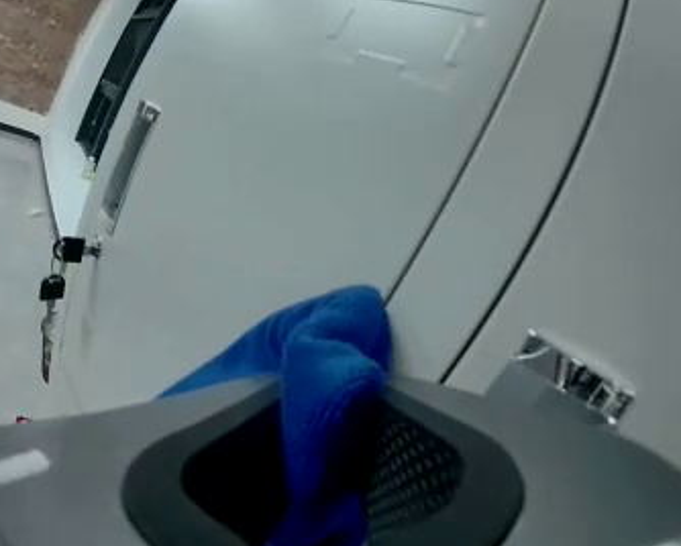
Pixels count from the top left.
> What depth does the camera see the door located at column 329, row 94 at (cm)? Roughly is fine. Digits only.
11
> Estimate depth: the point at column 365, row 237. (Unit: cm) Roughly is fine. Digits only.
10
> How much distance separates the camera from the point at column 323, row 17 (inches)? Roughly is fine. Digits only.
4
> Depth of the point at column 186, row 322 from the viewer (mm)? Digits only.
150
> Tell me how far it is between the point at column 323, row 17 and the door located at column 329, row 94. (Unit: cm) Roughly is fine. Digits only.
5
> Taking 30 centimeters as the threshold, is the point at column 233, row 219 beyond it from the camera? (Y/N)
N
